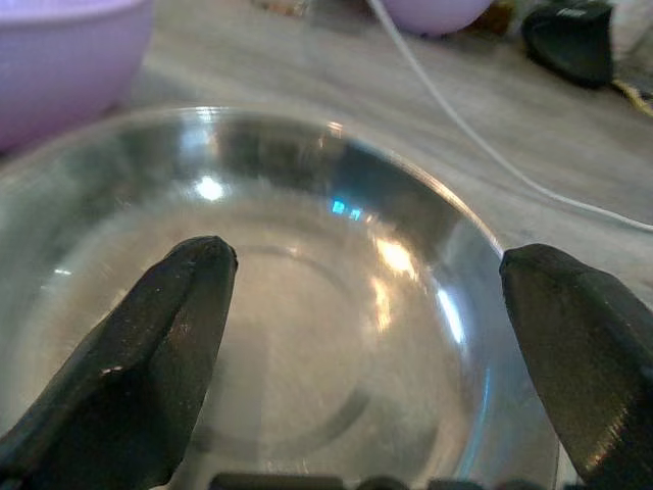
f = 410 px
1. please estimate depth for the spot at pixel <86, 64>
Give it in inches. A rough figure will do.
Roughly 6 in from the viewpoint.
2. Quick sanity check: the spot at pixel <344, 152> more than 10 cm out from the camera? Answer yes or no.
yes
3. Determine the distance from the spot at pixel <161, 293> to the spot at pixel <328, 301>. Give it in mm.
I get 85 mm.
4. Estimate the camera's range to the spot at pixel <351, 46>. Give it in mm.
It's roughly 341 mm from the lens.
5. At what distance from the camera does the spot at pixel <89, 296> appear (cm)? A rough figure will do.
I'd say 13 cm.
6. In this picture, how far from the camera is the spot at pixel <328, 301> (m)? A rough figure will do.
Somewhere near 0.15 m.
